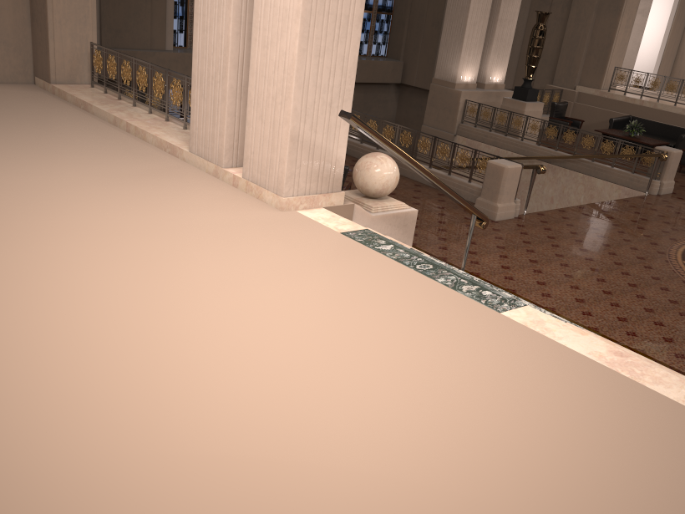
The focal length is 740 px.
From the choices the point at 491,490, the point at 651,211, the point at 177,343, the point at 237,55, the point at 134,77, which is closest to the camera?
the point at 491,490

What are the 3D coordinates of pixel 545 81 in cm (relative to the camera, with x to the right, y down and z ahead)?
(562, -483, 2120)

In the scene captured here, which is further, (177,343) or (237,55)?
(237,55)

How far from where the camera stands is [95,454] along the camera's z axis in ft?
10.3

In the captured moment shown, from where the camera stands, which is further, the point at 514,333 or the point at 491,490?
the point at 514,333

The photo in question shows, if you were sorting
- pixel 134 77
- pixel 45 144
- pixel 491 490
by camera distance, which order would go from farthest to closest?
pixel 134 77, pixel 45 144, pixel 491 490

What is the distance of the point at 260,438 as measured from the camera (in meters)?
3.42

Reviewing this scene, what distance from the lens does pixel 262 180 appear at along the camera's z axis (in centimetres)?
706

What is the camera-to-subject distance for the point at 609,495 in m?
3.35

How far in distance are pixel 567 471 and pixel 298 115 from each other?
4162 mm

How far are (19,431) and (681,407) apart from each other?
141 inches

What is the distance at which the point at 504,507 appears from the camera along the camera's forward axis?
10.4 feet

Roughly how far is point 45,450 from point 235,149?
4.86 m

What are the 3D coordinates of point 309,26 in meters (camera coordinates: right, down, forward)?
(-0.28, -1.92, 6.43)

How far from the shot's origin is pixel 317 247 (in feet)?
19.9

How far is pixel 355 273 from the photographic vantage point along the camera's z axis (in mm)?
5615

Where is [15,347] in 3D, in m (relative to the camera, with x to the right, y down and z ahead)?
(-1.78, 0.49, 3.94)

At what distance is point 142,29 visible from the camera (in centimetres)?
1916

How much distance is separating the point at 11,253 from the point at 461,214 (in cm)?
731

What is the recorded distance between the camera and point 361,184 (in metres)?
7.92

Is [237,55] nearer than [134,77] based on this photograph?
Yes

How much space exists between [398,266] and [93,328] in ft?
8.31

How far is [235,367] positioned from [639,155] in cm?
1184
